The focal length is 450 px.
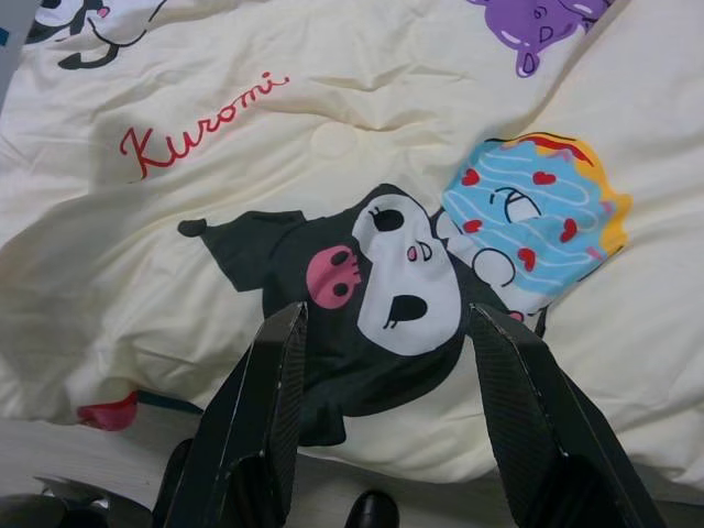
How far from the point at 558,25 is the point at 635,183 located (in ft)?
0.466

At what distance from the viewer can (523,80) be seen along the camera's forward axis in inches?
13.06

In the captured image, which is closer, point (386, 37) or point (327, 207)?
point (327, 207)

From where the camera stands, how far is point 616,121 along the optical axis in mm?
313

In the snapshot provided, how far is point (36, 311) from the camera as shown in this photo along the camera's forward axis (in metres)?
0.292

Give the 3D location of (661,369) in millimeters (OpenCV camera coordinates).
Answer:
(177, 61, 258)

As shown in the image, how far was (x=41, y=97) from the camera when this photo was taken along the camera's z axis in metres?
0.347

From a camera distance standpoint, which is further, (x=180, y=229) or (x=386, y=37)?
(x=386, y=37)

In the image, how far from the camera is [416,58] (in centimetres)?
35.1

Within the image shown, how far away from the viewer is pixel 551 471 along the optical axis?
0.231 ft

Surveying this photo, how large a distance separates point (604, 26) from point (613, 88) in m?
0.061

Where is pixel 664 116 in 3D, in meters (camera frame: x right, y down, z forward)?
(0.216, -0.101, 0.310)

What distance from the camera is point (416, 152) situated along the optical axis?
0.316m

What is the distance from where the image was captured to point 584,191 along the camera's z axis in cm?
29.0

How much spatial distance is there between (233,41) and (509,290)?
0.293m

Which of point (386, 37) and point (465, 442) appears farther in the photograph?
point (386, 37)

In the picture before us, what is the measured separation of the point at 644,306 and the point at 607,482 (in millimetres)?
240

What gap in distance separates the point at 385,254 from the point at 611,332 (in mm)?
139

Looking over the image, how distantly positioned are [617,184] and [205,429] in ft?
1.003

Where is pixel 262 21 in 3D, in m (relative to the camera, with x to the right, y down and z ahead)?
(-0.076, -0.201, 0.375)

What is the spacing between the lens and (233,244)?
0.924ft
